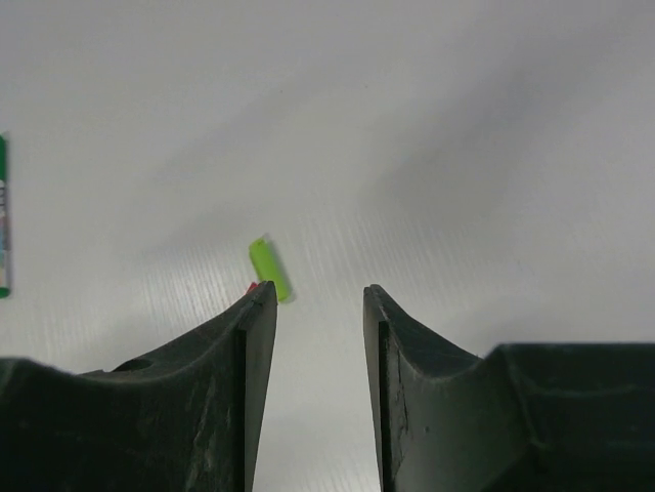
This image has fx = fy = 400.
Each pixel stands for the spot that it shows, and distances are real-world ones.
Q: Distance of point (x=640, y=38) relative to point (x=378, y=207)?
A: About 18.0cm
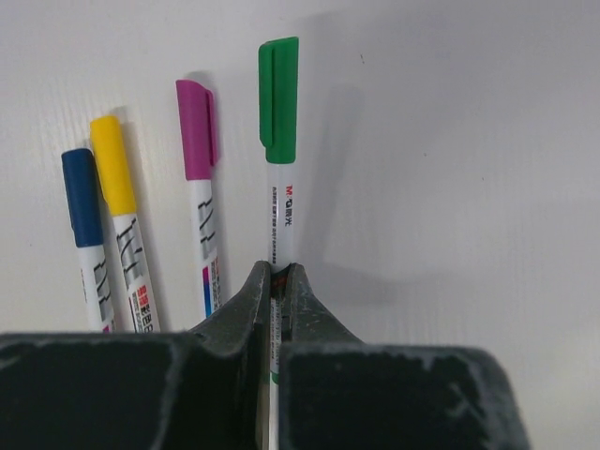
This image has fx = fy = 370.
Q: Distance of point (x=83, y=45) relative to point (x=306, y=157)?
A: About 10.9cm
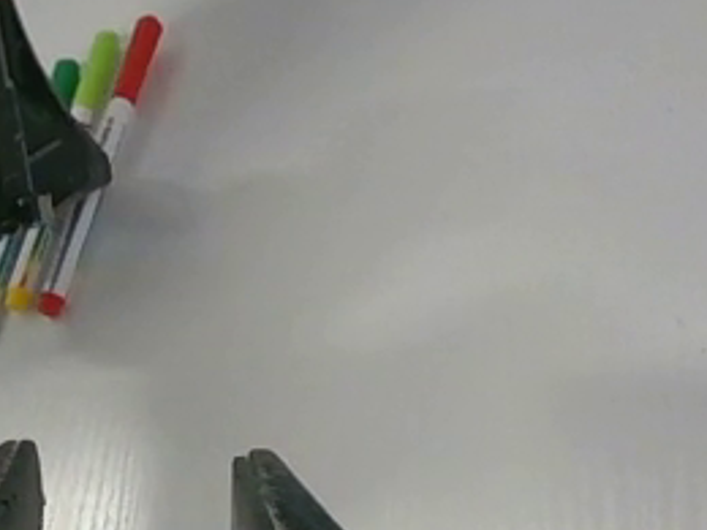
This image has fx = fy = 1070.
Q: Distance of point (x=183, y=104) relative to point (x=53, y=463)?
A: About 16.5cm
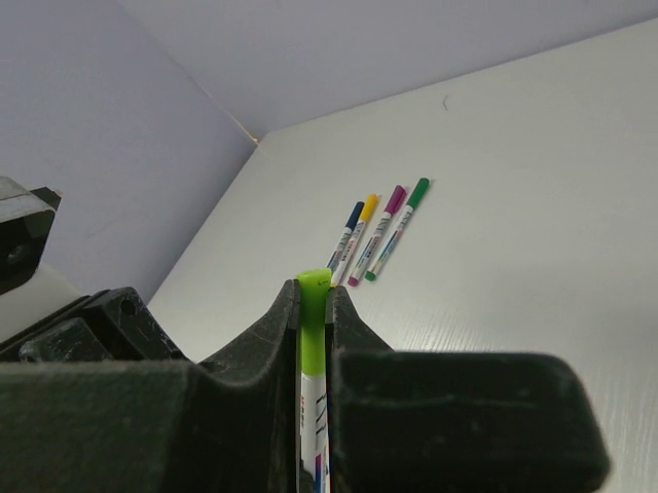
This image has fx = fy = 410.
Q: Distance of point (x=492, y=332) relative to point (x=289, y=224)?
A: About 36.6cm
